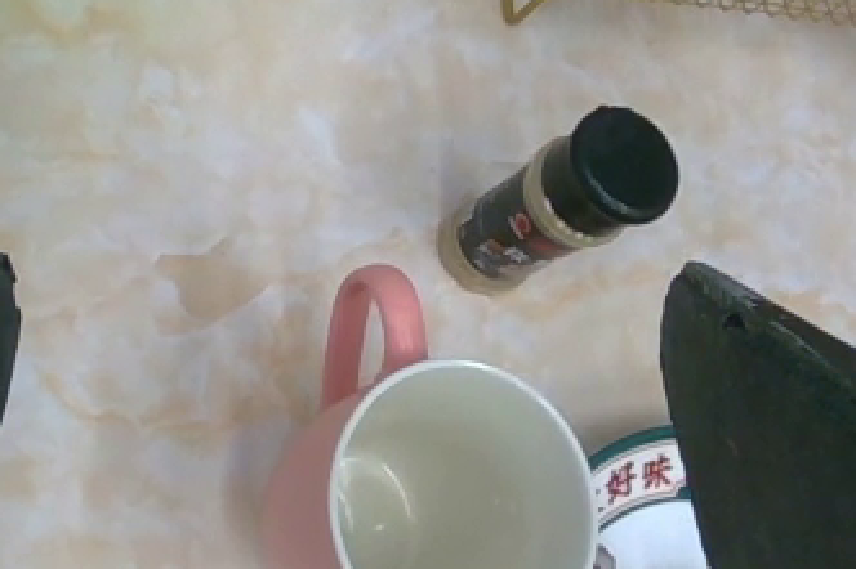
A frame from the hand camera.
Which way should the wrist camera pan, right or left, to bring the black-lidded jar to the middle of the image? Right
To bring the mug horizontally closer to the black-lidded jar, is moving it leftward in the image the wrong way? Yes
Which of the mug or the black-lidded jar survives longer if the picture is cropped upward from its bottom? The black-lidded jar
